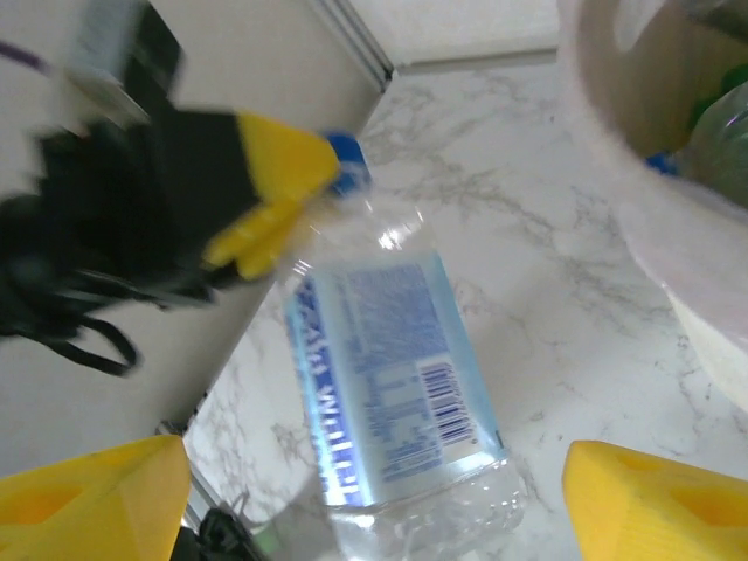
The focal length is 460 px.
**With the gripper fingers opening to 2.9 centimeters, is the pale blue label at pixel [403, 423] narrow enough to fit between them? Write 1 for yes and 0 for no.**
0

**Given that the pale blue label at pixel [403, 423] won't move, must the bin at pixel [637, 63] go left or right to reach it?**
Left

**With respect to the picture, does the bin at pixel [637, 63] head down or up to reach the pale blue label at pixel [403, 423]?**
Down

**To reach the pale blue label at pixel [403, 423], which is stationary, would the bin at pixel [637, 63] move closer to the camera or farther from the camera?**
Closer

